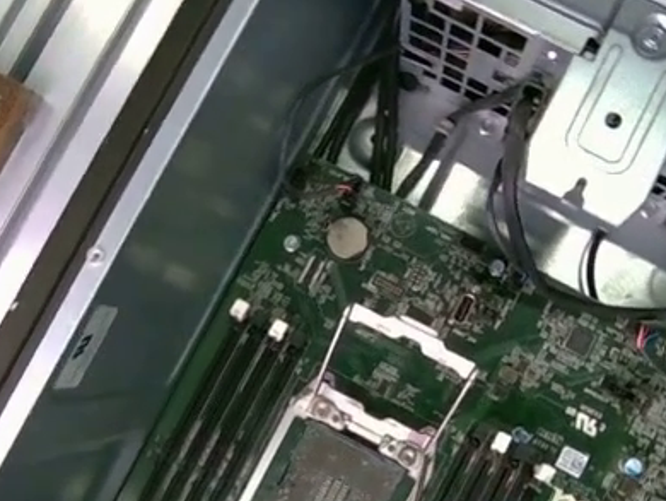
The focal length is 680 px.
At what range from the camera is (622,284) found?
334mm

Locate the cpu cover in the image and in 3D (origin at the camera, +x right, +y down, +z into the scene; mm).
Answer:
(388, 327), at (23, 32, 282)

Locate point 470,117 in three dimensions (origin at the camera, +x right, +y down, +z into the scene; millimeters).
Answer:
(71, -68, 353)

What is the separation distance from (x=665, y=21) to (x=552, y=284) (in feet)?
0.402

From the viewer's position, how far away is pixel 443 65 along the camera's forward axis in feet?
1.080

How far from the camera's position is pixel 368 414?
0.310 m

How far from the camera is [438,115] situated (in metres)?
0.361

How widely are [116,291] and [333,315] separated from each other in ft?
0.421

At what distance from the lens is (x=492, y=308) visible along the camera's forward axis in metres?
0.322

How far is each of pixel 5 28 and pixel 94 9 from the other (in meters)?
0.049

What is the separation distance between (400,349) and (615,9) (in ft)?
0.560

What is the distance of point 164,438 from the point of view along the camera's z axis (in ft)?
1.066

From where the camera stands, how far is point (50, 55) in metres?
0.385

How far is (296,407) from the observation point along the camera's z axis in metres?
0.321

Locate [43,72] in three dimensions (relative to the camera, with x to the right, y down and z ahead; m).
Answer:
(-0.154, -0.094, 0.384)

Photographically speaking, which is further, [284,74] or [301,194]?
[301,194]

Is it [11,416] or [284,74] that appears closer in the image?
[11,416]

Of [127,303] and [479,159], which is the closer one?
[127,303]
